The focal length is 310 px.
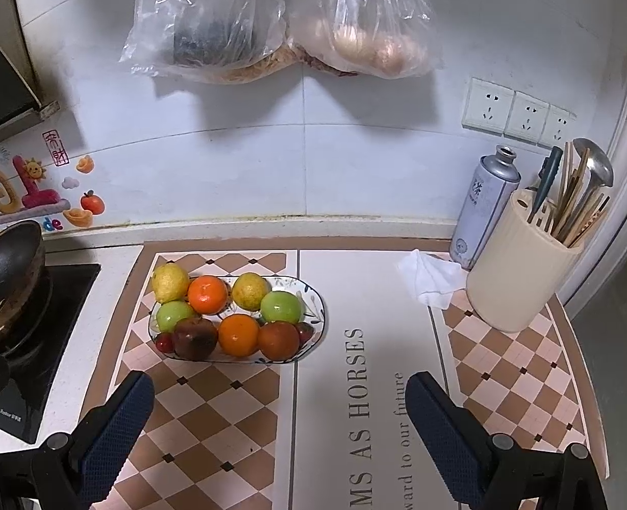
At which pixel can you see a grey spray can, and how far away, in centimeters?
(487, 207), 47.2 centimeters

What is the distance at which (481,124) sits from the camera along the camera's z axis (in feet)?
1.476

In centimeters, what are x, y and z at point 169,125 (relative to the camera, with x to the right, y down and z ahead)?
(-22.5, -21.5, 44.3)

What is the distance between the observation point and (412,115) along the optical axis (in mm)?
452

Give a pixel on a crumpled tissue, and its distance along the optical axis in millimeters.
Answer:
(431, 278), 536 millimeters

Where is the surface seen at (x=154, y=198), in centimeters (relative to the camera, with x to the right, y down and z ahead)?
(-30.0, -11.4, 54.5)

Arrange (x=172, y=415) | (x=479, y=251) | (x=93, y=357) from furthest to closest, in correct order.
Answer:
1. (x=479, y=251)
2. (x=93, y=357)
3. (x=172, y=415)

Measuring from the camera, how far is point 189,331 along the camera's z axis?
0.379m

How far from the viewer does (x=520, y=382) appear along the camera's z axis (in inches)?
15.86

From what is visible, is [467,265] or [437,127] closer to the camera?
[437,127]

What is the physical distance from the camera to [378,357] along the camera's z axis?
44.2cm

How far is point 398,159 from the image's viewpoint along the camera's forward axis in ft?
1.680

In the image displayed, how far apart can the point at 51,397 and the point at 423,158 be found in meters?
0.759

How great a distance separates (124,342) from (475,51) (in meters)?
0.728

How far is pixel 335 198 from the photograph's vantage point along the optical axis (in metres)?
0.572

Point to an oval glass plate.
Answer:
(318, 307)

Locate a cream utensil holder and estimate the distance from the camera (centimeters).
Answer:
[518, 265], 39.8 centimeters

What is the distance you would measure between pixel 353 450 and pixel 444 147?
489 mm

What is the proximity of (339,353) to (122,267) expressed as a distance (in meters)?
0.459

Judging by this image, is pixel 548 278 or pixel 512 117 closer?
pixel 548 278

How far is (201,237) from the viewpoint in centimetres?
60.6
